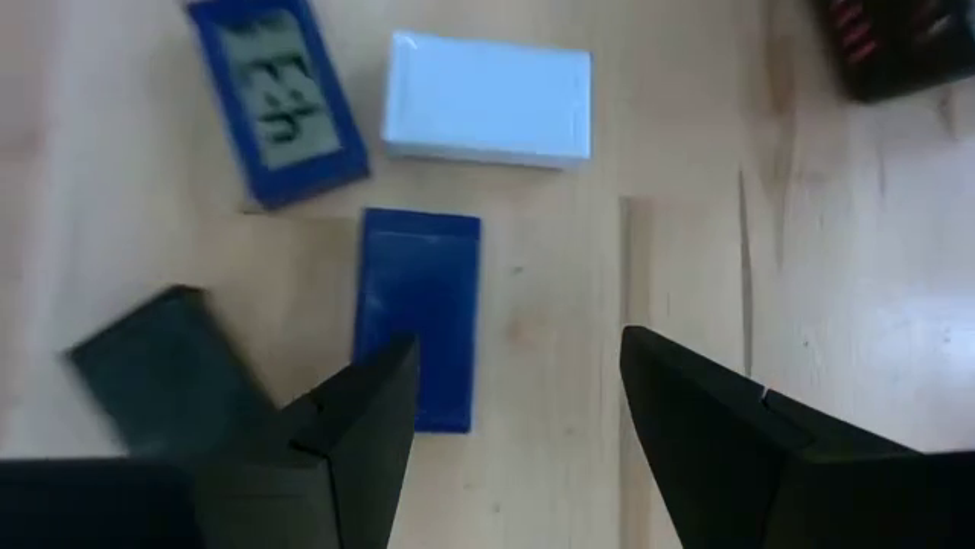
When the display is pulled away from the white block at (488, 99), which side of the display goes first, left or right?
Left.

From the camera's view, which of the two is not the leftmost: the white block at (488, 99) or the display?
The white block.

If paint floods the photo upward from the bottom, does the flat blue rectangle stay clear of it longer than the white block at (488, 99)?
No.

